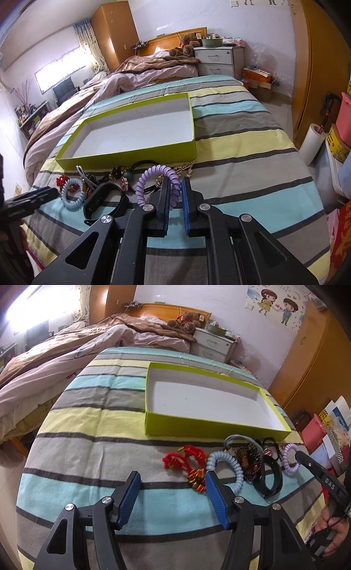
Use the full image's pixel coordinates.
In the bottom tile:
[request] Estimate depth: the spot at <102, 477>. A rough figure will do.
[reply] Depth: 4 inches.
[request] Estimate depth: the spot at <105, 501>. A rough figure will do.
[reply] Depth: 3 inches.
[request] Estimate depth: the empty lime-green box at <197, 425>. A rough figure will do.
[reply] Depth: 6 inches.
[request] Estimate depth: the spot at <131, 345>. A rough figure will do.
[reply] Depth: 27 inches.
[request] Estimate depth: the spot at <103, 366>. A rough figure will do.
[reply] Depth: 10 inches.
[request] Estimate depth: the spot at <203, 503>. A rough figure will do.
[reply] Depth: 5 inches.
